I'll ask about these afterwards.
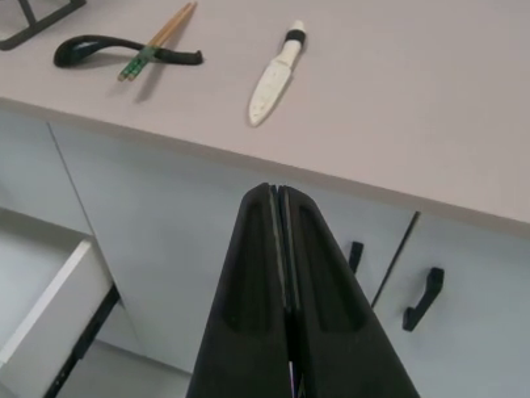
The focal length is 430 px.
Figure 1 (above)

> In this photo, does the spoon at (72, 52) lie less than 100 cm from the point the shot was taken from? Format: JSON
{"result": true}
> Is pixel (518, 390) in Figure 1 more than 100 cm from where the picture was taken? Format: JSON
{"result": false}
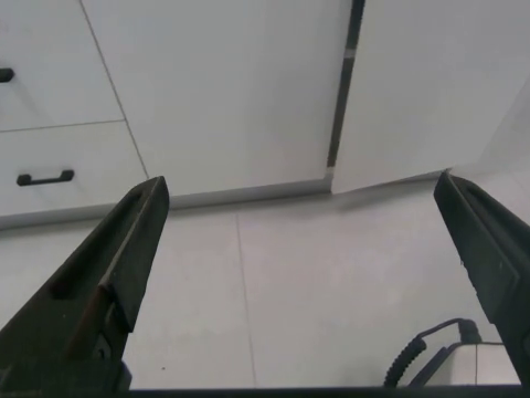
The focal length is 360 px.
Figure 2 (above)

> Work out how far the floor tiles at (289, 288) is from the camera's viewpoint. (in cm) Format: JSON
{"result_cm": 79}
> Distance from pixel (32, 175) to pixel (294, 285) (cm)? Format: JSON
{"result_cm": 57}
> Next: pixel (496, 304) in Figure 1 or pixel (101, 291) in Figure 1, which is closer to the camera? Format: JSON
{"result": "pixel (496, 304) in Figure 1"}
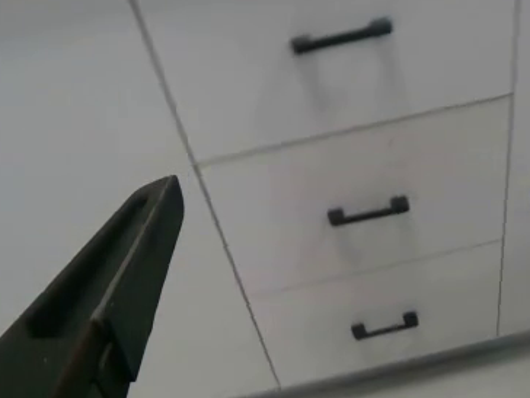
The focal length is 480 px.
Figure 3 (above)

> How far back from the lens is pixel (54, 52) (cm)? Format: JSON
{"result_cm": 49}
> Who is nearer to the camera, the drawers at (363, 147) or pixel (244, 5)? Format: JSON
{"result": "pixel (244, 5)"}
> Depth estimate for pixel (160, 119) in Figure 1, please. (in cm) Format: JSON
{"result_cm": 43}
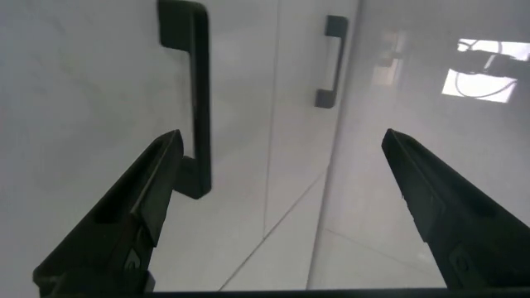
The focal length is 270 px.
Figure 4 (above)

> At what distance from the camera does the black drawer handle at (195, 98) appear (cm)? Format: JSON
{"result_cm": 14}
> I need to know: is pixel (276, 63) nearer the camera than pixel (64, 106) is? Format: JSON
{"result": false}
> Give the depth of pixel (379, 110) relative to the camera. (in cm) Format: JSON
{"result_cm": 51}
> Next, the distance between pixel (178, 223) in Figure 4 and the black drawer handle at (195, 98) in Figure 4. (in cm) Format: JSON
{"result_cm": 9}
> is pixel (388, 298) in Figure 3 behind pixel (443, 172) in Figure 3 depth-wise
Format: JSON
{"result": true}
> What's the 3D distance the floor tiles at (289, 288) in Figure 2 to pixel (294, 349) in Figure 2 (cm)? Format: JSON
{"result_cm": 13}
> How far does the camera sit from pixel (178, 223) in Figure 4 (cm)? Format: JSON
{"result_cm": 19}
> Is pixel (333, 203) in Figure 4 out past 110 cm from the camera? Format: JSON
{"result": false}
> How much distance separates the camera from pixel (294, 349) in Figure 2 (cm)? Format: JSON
{"result_cm": 71}
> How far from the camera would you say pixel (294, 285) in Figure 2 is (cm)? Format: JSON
{"result_cm": 79}
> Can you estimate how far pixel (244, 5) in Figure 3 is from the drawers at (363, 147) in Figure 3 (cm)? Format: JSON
{"result_cm": 21}
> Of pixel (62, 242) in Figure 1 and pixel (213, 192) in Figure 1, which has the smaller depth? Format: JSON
{"result": "pixel (213, 192) in Figure 1"}
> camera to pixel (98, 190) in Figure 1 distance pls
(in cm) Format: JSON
{"result_cm": 52}
